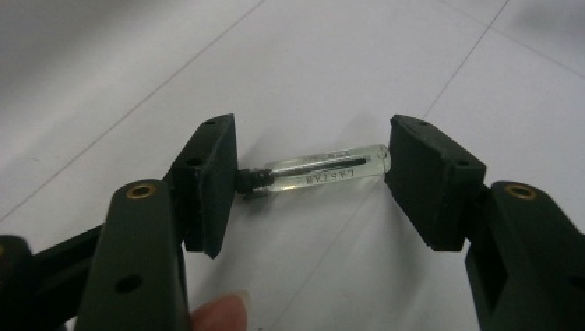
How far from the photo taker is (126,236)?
0.061m

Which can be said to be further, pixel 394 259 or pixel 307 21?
pixel 307 21

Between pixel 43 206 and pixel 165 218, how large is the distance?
0.234 feet

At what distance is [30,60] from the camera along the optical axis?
12.7 cm

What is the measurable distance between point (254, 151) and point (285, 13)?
2.87 inches

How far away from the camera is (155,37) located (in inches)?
5.29

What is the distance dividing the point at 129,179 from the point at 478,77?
15.2 centimetres

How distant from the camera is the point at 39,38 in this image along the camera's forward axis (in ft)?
0.432

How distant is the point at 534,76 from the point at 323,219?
0.393ft

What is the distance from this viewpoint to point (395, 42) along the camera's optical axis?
0.459 ft

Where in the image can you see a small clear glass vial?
(321, 169)

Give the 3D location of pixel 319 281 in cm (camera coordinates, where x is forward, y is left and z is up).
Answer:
(10.0, -0.9, -3.8)

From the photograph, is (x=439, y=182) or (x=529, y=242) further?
(x=439, y=182)

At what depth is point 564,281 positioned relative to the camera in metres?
0.050

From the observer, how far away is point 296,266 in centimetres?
10.2

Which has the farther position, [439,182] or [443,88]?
[443,88]

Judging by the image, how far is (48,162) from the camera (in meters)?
0.111

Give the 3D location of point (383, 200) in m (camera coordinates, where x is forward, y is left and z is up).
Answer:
(0.112, -0.033, -0.013)
